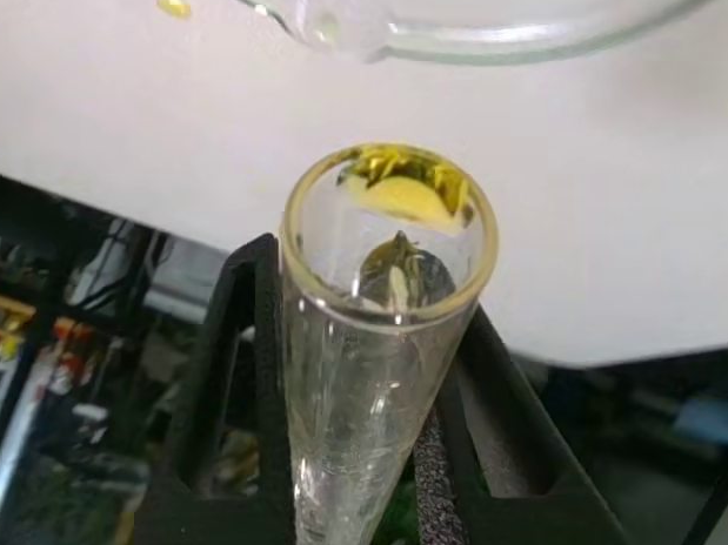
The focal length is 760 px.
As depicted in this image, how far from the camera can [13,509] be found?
116.06 inches

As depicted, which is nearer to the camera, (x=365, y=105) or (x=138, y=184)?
(x=365, y=105)

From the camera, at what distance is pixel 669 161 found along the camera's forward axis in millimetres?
219

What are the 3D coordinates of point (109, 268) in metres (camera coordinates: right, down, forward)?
(-0.843, -0.014, 2.437)

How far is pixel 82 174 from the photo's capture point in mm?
421

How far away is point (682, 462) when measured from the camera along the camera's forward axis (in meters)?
2.033

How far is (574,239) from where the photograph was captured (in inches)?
11.62

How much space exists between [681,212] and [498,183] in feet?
0.188

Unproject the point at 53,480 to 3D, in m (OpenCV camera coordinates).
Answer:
(-1.274, 0.857, 2.966)

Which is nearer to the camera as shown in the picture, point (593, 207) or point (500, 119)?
point (500, 119)

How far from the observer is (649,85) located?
7.41 inches

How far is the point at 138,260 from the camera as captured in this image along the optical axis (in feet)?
8.288

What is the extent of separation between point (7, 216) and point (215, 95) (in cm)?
150.5

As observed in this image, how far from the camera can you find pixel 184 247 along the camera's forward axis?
2.774 meters

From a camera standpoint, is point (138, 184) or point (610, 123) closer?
point (610, 123)

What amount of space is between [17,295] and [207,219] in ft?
5.769

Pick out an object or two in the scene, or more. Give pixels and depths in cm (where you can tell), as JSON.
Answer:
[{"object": "beaker", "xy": [474, 38]}, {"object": "yellow drop", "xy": [172, 4], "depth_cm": 21.5}]

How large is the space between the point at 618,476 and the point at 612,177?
1.966 metres
